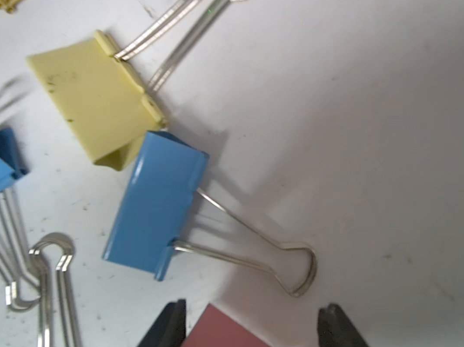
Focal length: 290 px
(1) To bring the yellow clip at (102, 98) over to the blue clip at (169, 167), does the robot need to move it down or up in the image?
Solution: down
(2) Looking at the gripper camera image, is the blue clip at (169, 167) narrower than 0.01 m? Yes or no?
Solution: No.
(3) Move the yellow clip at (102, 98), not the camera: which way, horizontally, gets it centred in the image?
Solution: right
